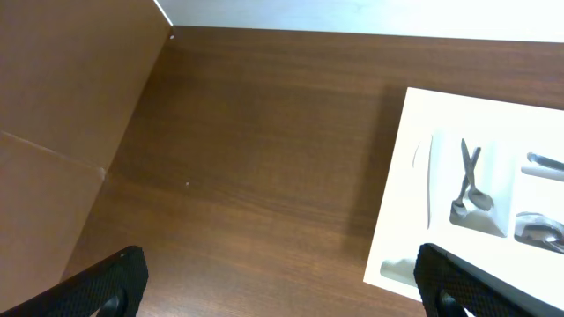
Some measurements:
What distance is the point at (190, 154) from the camera at?
Answer:
About 605 millimetres
How far does the point at (181, 73) lie from the point of view of this shot?
Answer:
About 691 millimetres
Given the point at (39, 170) and the point at (139, 180), return the one closer to the camera.
Answer:
The point at (39, 170)
depth from camera for the point at (142, 243)
Answer:
About 558 millimetres
Say the depth of the point at (76, 209).
Answer:
About 573 millimetres
Where along the depth axis is the point at (387, 30), counting from the camera?
Answer:
About 601 millimetres
